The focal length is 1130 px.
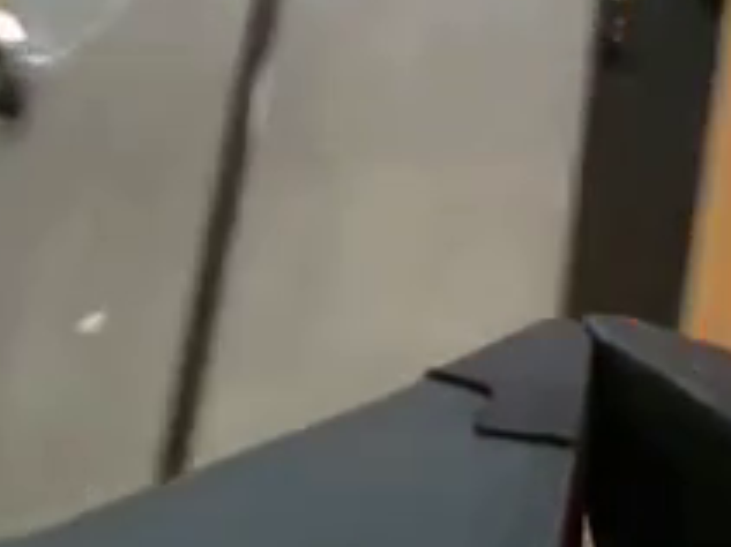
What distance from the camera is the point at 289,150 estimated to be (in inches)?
60.49

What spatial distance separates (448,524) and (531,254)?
121.7 cm

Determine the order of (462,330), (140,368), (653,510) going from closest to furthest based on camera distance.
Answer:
(653,510), (462,330), (140,368)

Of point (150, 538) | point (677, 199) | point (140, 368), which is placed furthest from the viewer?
point (140, 368)

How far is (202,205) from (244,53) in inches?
9.13

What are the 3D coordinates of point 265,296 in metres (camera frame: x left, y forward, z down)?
(0.127, 1.498, 0.026)

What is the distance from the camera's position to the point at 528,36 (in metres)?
1.329

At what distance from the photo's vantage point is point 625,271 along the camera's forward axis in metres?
0.794

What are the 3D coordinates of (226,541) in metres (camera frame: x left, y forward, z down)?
(0.006, 0.049, 0.011)

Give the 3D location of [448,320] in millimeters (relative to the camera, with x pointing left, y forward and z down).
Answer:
(-99, 1305, 51)

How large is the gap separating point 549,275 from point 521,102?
22.0 cm

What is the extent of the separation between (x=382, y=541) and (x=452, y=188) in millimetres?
1304

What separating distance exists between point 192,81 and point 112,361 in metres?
0.424

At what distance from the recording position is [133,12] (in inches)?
72.10

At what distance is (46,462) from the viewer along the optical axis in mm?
1676

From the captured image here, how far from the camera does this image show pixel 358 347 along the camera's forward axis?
4.537ft

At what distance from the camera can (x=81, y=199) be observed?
1784 millimetres

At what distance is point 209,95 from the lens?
1.662 metres

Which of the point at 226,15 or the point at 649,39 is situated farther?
the point at 226,15

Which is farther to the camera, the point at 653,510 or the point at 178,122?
the point at 178,122

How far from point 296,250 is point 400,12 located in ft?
1.125

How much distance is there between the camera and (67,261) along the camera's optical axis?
1.765 metres

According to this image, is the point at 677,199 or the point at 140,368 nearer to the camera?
the point at 677,199
